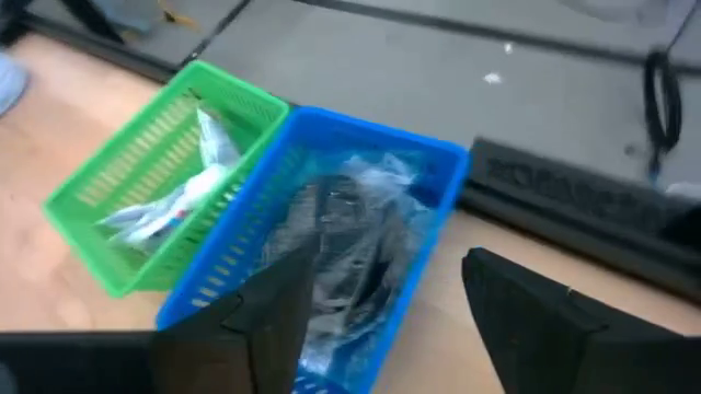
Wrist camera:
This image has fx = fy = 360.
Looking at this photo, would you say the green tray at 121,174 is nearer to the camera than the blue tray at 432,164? Nope.
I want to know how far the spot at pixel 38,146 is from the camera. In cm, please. 38 centimeters.
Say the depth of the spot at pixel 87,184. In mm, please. 248 millimeters.
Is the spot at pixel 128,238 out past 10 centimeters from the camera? Yep.
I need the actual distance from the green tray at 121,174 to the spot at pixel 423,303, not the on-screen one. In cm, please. 23 centimeters.
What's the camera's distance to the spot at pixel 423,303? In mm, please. 212 millimeters.
